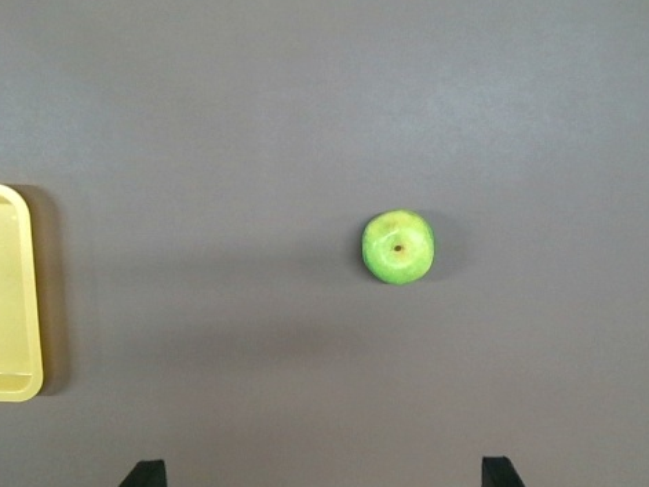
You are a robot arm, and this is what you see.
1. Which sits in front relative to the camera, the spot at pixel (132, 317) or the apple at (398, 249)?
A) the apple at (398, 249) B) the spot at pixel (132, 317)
A
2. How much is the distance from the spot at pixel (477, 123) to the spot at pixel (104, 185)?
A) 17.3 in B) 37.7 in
A
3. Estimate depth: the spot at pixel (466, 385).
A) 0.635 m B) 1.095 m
A
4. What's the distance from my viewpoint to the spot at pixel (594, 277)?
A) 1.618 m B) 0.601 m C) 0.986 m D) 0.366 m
B
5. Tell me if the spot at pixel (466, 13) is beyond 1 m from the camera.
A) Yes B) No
B
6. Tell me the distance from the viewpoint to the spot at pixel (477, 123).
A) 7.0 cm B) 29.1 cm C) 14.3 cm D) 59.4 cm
D
